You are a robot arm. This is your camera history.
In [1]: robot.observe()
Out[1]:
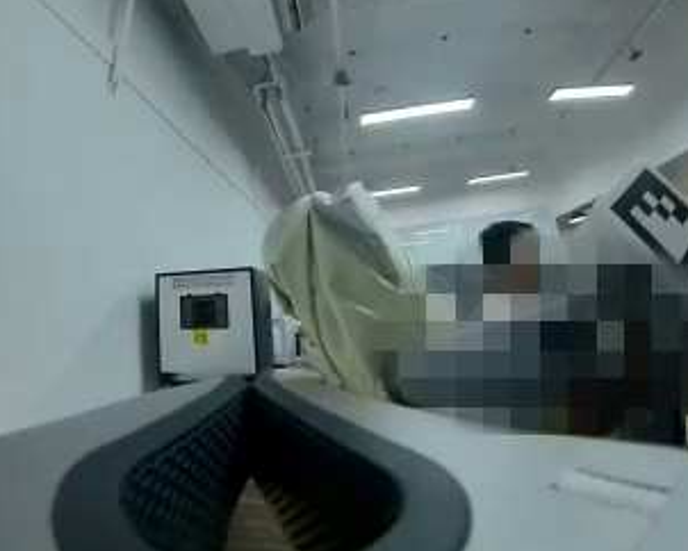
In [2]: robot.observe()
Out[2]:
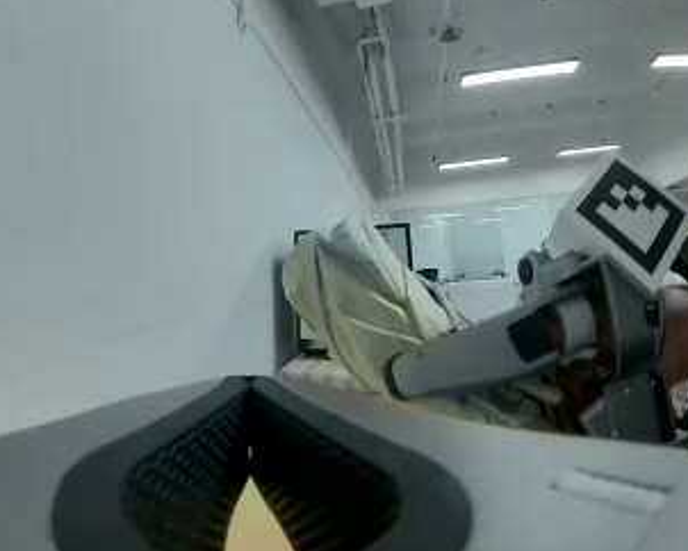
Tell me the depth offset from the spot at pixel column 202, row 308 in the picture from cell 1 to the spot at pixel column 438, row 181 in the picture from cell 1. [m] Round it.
5.2 m.

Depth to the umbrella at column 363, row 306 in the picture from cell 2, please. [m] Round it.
0.2 m.

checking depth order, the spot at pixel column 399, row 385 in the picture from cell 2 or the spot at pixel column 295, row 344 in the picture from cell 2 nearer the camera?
The spot at pixel column 399, row 385 in the picture from cell 2.

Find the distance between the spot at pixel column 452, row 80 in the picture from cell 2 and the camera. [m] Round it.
4.2 m.

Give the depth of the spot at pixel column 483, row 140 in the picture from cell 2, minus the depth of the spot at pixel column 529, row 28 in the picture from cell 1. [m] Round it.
2.7 m.

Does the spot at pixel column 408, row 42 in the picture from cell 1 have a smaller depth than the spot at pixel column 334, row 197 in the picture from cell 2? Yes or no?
No.

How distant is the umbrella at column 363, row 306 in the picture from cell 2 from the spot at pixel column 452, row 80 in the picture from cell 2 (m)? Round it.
4.9 m.

